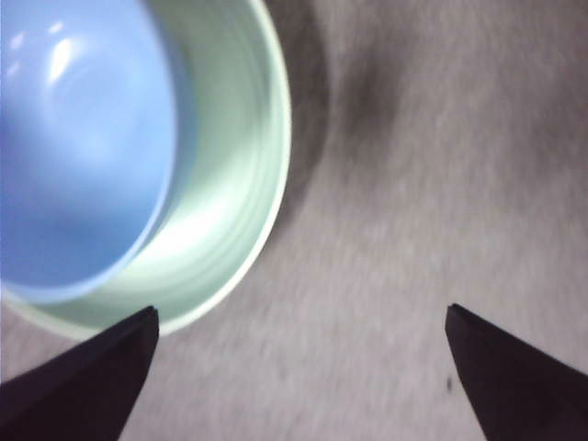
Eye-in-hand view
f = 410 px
Quick one: depth of the bowl at [73, 156]? -> 21.5 centimeters
3 centimeters: is point [525, 388] farther than that from the camera? -> yes
Tell me how far into the scene point [515, 210] sits, measured from the camera. -> 17.7 centimeters
Judge whether point [417, 237] lies more than 35 centimeters away from the camera. -> no
Tell me the distance from the viewpoint to point [341, 133]. -> 18.8 centimeters
Based on this photo, what's the distance between point [254, 373] and the bowl at [73, 156]? -> 14.7 centimeters
How far would I have to move to get from point [341, 133] to point [515, 210] in a straight line? -> 8.2 centimeters
